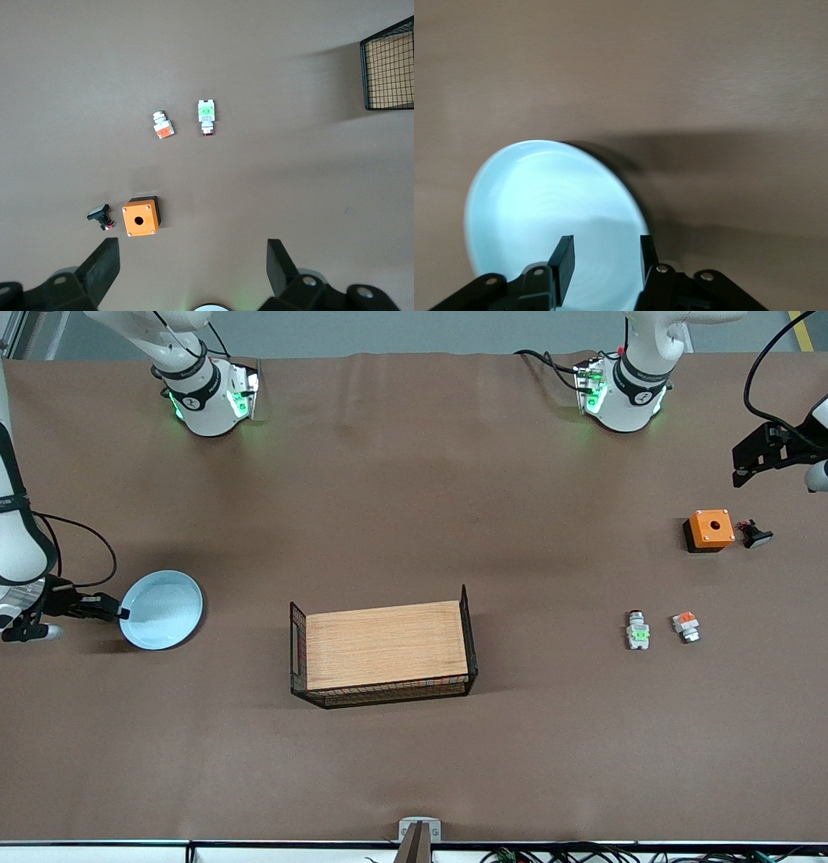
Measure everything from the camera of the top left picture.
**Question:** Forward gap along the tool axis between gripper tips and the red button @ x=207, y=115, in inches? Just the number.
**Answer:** 16.7

